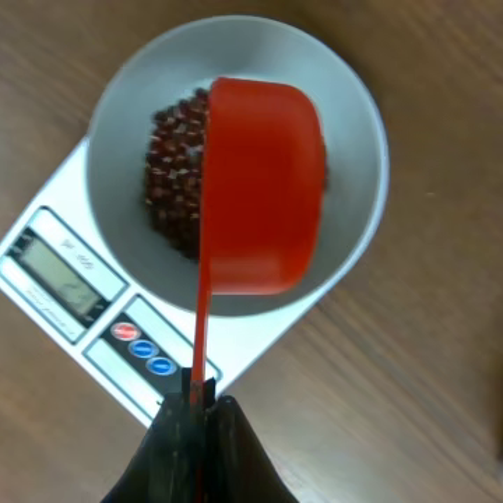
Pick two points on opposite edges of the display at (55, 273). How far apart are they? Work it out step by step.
True span ≈ 5.2 cm
Edges: (28, 247), (91, 308)
Span in the image = sqrt((91 - 28)^2 + (308 - 247)^2) = 88 px
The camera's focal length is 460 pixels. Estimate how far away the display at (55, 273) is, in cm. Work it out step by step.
Distance = focal length * true span / span in the image = 460 * 5.2 / 88 = 27.2 cm
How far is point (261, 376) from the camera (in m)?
0.278
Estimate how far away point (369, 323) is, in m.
0.267
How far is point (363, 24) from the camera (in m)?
0.250
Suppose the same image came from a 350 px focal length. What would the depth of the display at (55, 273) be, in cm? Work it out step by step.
Distance = focal length * true span / span in the image = 350 * 5.2 / 88 = 20.7 cm
